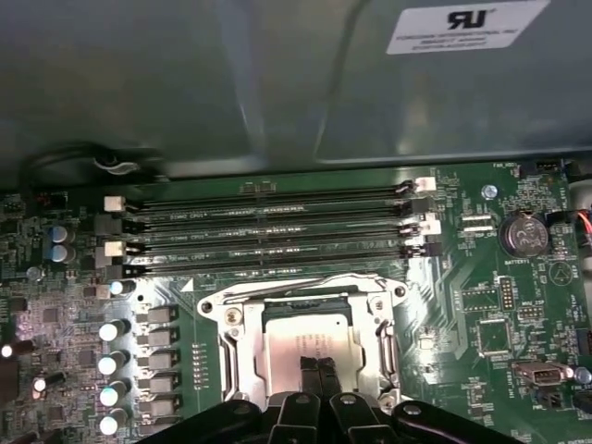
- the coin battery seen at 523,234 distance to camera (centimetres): 18.1
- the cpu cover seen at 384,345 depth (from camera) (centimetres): 17.2
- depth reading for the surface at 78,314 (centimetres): 17.4
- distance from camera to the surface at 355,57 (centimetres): 9.1
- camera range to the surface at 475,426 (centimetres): 9.6
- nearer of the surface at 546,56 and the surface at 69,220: surface at 546,56
